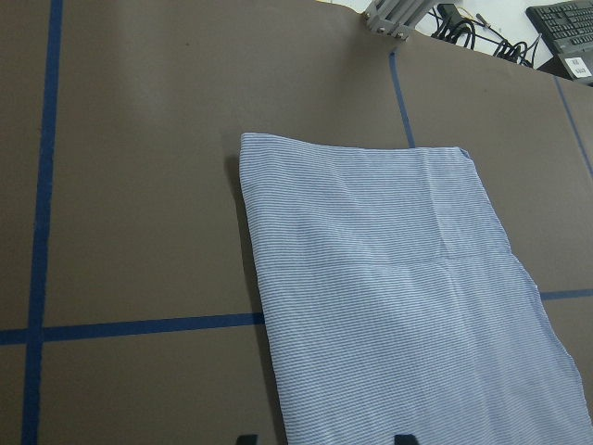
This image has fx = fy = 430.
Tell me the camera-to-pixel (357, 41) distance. Approximately 56.6 cm.
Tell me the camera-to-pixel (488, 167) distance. Approximately 59.7 cm.
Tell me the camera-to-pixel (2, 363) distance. Approximately 28.1 cm.
